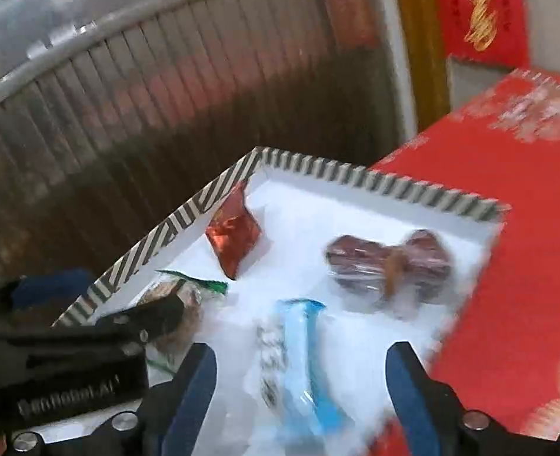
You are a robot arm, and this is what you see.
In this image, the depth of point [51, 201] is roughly 36.0 centimeters.
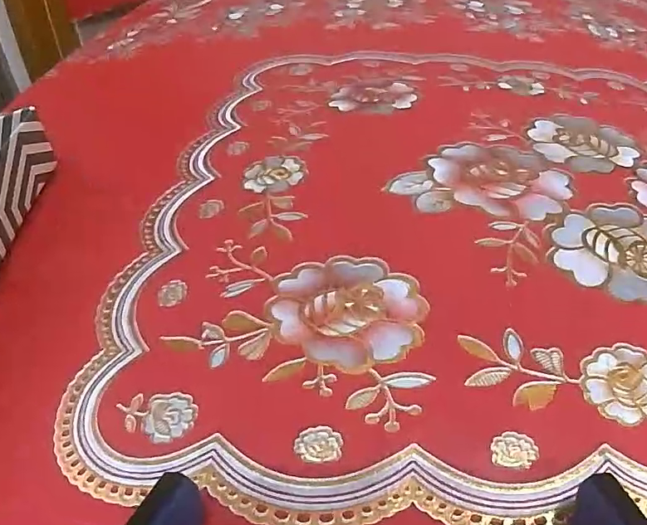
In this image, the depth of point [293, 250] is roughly 17.6 centimeters.
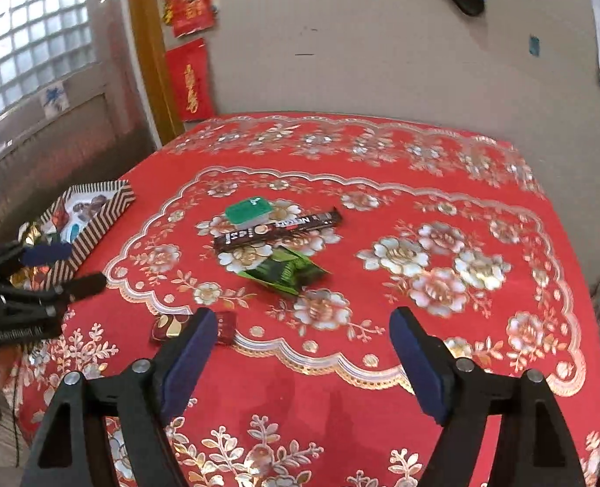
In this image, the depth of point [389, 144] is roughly 45.7 centimeters.
